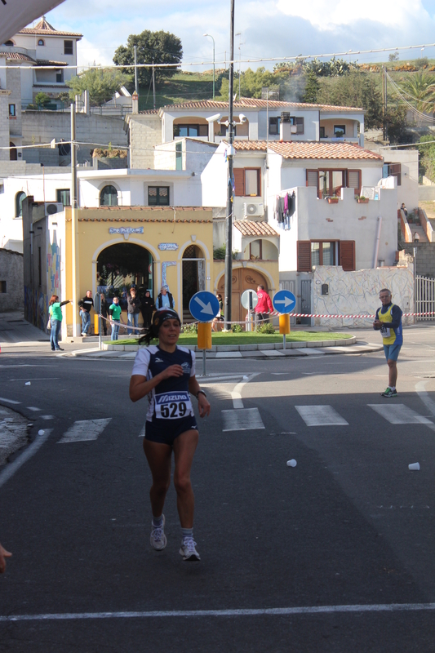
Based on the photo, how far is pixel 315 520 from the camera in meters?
6.54

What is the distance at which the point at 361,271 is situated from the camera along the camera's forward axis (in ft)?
118

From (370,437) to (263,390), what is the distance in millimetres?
4928

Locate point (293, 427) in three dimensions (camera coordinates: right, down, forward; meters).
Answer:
(1.04, 1.38, 10.88)

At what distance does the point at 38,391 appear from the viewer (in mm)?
15547

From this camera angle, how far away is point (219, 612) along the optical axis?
15.3ft

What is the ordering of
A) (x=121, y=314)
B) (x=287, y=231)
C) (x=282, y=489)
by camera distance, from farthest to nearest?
(x=287, y=231) > (x=121, y=314) > (x=282, y=489)

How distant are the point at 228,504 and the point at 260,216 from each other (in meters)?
36.2

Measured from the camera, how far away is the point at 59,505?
7.32 meters

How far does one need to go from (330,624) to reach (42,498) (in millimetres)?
3922

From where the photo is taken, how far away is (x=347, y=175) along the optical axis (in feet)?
140

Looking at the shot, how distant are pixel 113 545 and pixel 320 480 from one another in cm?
257

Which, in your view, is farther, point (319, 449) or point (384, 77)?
point (384, 77)

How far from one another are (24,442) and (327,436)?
4109 millimetres

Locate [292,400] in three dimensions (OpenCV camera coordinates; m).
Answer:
(1.27, 1.25, 13.43)

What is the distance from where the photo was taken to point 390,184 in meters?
40.5

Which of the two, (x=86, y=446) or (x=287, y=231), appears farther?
(x=287, y=231)

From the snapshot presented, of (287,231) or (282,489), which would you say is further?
(287,231)

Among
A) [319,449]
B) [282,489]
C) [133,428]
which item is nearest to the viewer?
[282,489]

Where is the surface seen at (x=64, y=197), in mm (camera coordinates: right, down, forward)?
(-10041, -8457, 52250)

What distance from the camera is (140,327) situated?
30562mm

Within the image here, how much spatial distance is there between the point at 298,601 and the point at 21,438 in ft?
23.4

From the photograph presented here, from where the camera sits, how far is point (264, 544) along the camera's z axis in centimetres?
597
